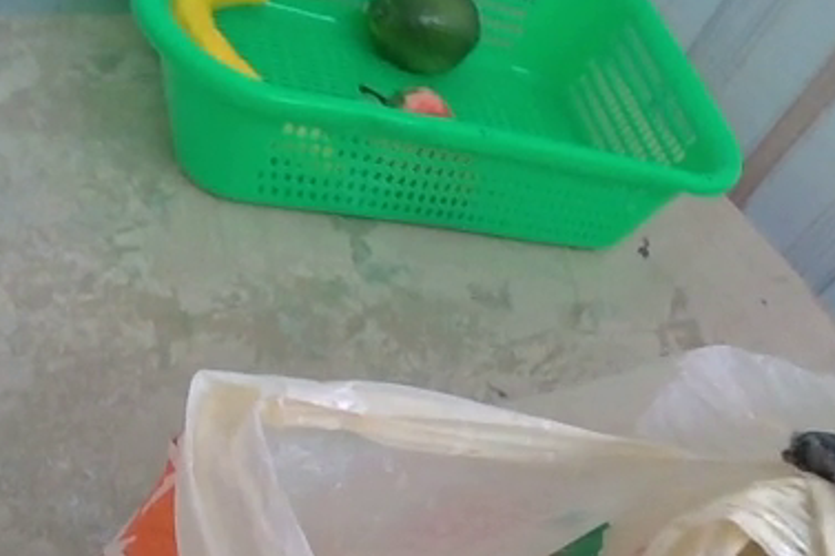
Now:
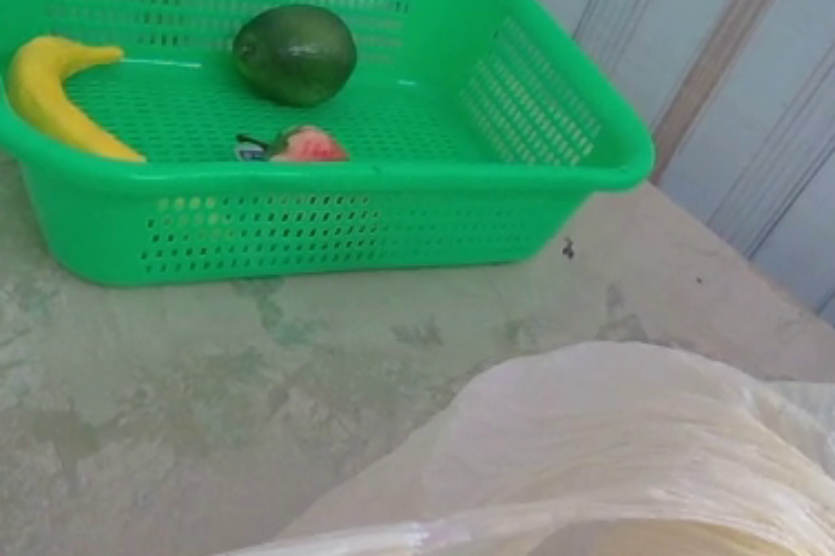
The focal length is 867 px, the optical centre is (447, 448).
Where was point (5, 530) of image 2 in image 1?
[101, 386]
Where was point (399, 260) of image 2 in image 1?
[486, 226]
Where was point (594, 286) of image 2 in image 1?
[662, 287]
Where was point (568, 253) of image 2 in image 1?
[643, 252]
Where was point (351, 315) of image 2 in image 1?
[432, 267]
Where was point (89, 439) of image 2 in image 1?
[184, 326]
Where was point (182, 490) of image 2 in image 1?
hidden
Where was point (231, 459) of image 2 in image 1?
[304, 368]
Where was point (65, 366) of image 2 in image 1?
[173, 259]
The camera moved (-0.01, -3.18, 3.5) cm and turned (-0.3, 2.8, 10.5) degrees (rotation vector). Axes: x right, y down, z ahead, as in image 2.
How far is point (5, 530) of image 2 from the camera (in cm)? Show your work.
Same point in image 1: (101, 386)
Lens distortion: small
With the camera's turn undone = (101, 386) rotated by (0.3, -2.8, -10.5) degrees = (45, 450)
Shift in y = 450 - 530 = -80 px
Pixels from centre = 450 - 448 = 2 px
Depth = (focal length * move down - pixels from centre * move ahead) / shift = (867 * (-3.18) - 2 * 3.5) / (-80) = (-2757.06 - 7) / (-80) = -2764.06 / (-80) = 34.6 cm
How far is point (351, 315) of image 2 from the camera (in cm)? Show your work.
Same point in image 1: (432, 267)
Lens distortion: small
With the camera's turn undone = (432, 267) rotated by (0.3, -2.8, -10.5) degrees = (356, 271)
Shift in y = 271 - 315 = -44 px
Pixels from centre = 271 - 448 = -177 px
Depth = (focal length * move down - pixels from centre * move ahead) / shift = (867 * (-3.18) - (-177) * 3.5) / (-44) = (-2757.06 - (-619.5)) / (-44) = -2137.56 / (-44) = 48.6 cm
